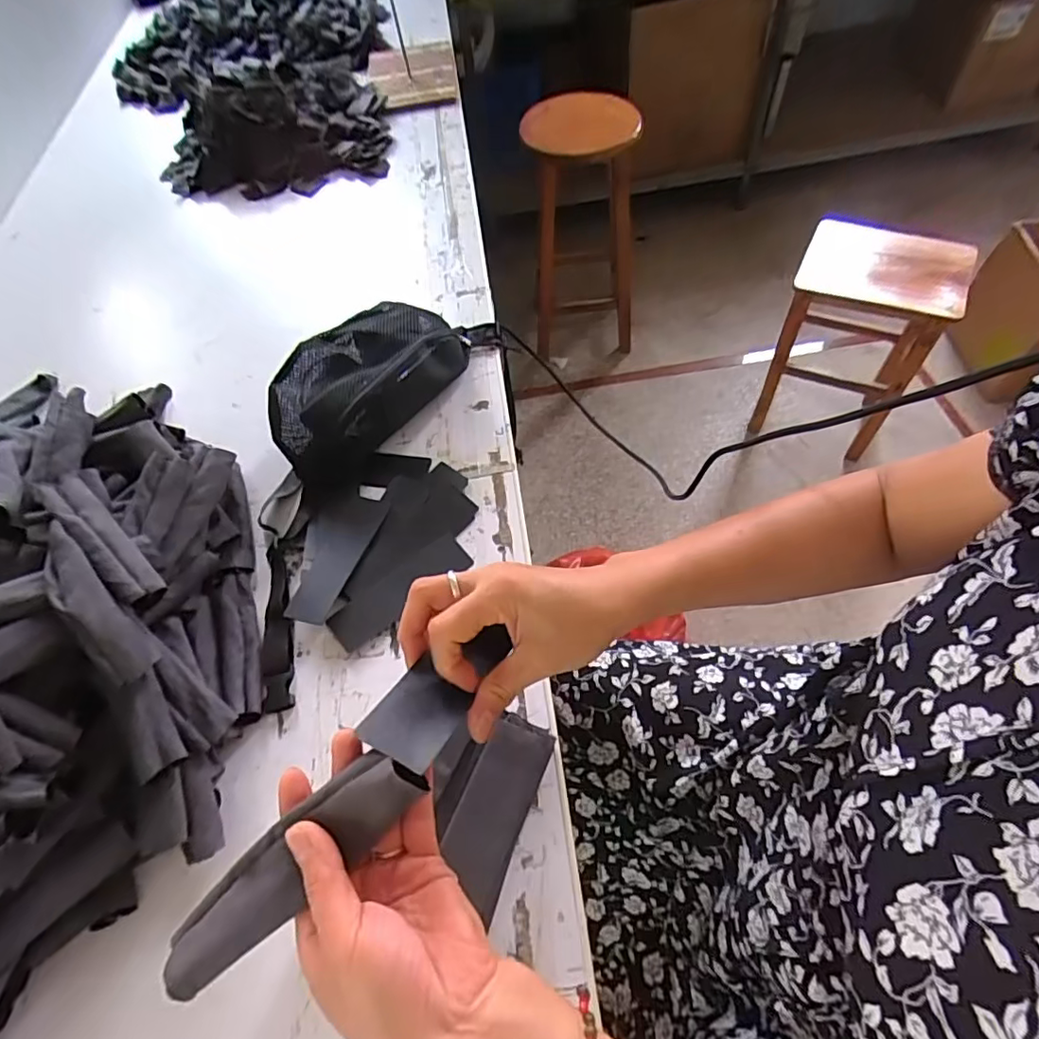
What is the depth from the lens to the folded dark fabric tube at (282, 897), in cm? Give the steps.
Opposite edges: (166, 991), (424, 777)
Real size parallel to the image plane ≈ 16.9 cm
Apparent size = √((424 − 166)² + (991 − 777)²) = 335 px
Focal length ≈ 570 px
Depth = focal length × real size ÷ apparent size = 570 × 16.9 ÷ 335 = 28.8 cm
